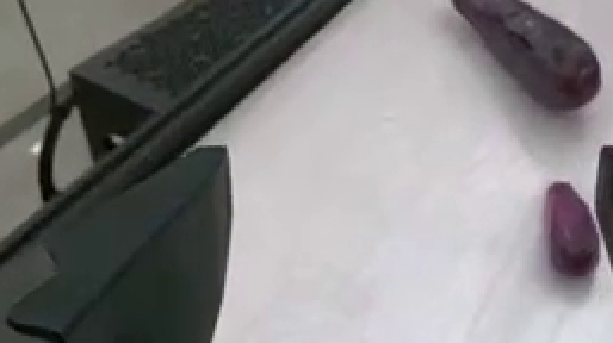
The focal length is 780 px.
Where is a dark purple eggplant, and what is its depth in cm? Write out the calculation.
Pixel: (537, 48)
Edges: (496, 58), (541, 12)
Apparent size = sqrt((541 - 496)^2 + (58 - 12)^2) = 64 px
True size ≈ 4.0 cm
Depth = focal length * true size / apparent size = 780 * 4.0 / 64 = 48.8 cm
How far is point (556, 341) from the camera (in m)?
0.329
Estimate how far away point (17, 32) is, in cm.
226.2
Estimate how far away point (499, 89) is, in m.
0.484
